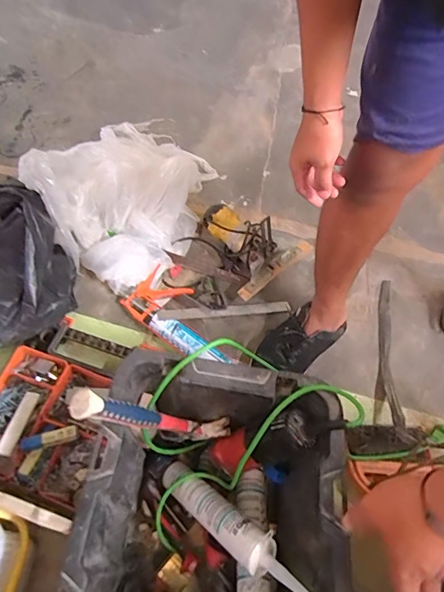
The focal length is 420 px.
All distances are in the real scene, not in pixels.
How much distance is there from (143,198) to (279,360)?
47.0cm

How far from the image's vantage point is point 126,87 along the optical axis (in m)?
1.404

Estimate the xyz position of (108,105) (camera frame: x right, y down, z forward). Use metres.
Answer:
(-0.386, -0.651, 1.347)

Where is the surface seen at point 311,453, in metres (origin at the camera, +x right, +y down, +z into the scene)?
(0.119, 0.209, 0.610)

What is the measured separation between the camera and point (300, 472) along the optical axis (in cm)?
63.9

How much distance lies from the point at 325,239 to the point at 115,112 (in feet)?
3.209

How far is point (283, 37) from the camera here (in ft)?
5.023

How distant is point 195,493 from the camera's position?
2.247ft

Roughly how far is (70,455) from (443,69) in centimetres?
78.4

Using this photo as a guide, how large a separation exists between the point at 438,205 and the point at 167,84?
3.276ft

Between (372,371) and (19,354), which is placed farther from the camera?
(372,371)

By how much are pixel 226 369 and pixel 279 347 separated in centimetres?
26.7

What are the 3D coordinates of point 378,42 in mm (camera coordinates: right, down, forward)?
(191, -310, 499)

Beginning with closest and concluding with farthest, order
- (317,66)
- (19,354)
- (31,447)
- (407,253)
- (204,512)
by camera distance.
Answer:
(317,66), (204,512), (31,447), (19,354), (407,253)

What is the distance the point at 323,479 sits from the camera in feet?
1.882

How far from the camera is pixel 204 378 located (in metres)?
0.626

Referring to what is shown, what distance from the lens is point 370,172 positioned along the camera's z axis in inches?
22.93

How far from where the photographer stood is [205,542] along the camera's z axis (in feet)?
2.272

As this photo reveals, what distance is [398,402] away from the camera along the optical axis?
88.4 cm

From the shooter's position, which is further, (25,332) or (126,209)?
(126,209)

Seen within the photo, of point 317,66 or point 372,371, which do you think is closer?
point 317,66

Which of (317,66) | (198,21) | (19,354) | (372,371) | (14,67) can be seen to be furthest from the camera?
(198,21)

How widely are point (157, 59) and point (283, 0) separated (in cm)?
54.8
